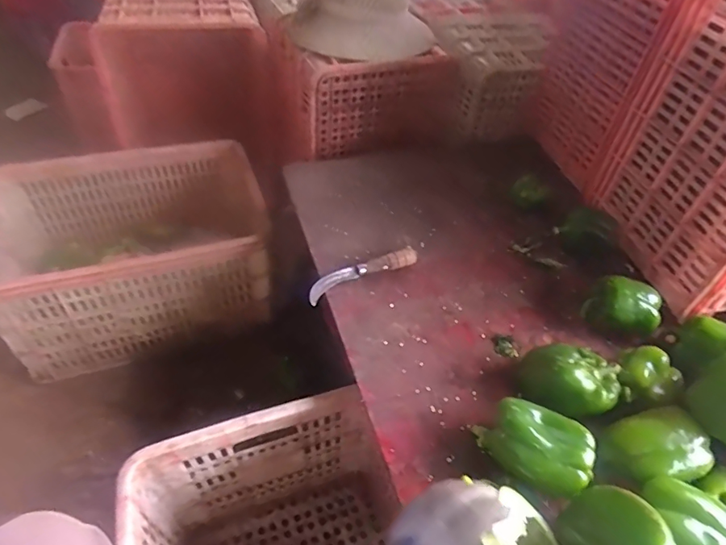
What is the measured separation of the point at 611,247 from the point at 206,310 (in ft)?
3.014

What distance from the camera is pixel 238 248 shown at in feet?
3.558

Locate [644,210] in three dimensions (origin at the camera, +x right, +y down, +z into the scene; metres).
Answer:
(0.488, -0.107, 0.821)

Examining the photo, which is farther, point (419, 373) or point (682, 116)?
point (682, 116)

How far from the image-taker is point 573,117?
3.559 feet

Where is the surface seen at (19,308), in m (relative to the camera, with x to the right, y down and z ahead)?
(-0.759, 0.079, 1.045)

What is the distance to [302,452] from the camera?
31.26 inches

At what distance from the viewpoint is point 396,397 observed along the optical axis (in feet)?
2.055

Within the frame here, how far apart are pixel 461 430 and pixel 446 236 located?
0.406 metres

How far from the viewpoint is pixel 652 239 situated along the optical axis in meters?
0.806

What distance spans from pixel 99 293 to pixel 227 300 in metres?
0.283

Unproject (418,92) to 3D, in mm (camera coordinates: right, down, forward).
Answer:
(149, -485, 1271)

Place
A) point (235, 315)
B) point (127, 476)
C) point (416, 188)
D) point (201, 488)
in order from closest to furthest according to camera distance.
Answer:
1. point (127, 476)
2. point (201, 488)
3. point (416, 188)
4. point (235, 315)

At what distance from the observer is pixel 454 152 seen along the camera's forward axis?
1.333 meters

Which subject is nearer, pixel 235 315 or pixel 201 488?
pixel 201 488

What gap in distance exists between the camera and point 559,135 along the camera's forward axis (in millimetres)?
1135

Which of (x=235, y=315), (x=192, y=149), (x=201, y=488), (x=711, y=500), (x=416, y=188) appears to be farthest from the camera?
(x=192, y=149)

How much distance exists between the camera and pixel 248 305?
1.226 m

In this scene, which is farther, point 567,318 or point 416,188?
point 416,188

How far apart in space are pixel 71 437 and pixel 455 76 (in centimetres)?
127.5

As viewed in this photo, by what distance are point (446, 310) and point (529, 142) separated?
67.2cm

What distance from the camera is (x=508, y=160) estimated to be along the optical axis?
4.108ft

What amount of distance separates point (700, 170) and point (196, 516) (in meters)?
0.995
